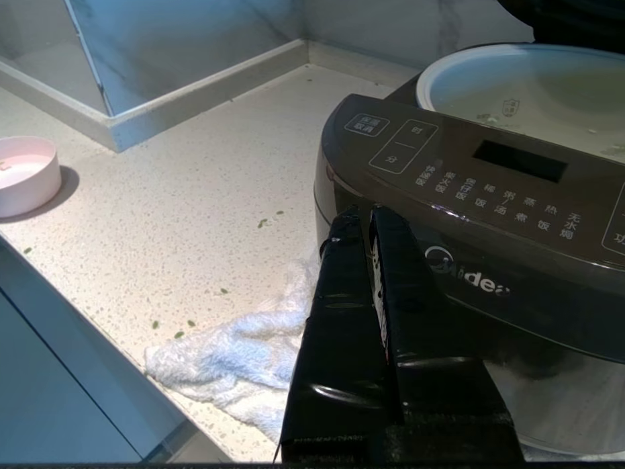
Which one is more in the foreground, the point at (570, 140) or the point at (242, 155)?
=> the point at (570, 140)
Can you tell how far the point at (466, 299) is from the camera?
=> 194 mm
Give me the range from the camera to the point at (98, 322).
=> 400 mm
Does the point at (117, 158) or the point at (344, 146) sit farther from the camera?
=> the point at (117, 158)
i need the depth for the point at (582, 181)
=> 190 mm
Between the point at (570, 140) and the point at (582, 181), what's the distance?
=> 272 mm
